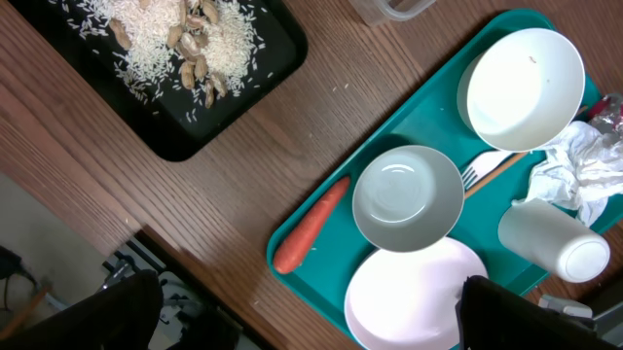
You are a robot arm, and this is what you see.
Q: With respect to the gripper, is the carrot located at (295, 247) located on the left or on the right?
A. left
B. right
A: A
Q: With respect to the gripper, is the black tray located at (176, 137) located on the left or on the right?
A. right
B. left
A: B
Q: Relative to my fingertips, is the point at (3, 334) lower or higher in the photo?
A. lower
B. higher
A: A
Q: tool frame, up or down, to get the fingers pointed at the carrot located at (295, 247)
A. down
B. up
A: A
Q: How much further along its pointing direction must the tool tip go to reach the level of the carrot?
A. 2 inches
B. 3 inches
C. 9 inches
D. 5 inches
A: C
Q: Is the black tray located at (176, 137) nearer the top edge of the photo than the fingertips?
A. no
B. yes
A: B
